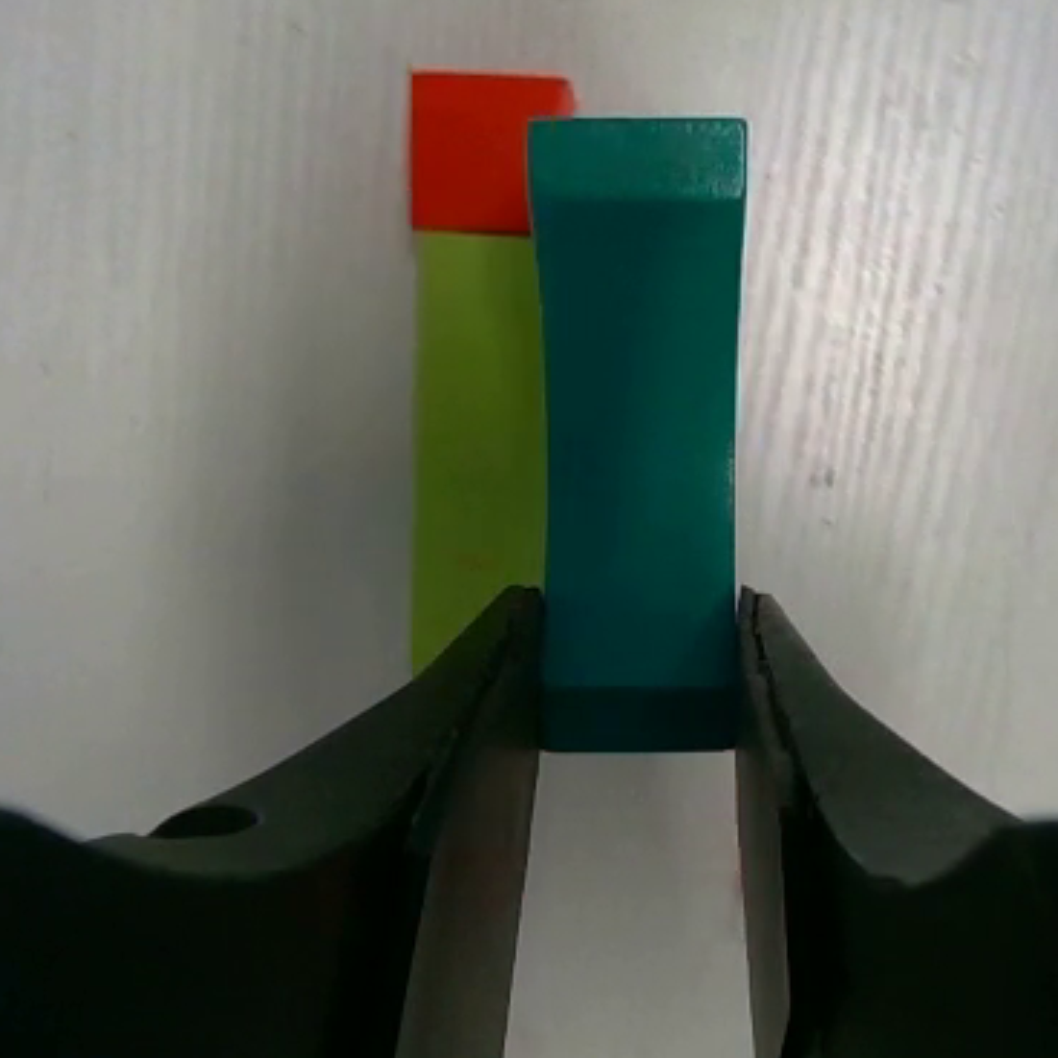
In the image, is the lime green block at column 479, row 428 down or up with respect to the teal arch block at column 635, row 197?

down

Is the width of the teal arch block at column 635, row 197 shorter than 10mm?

no

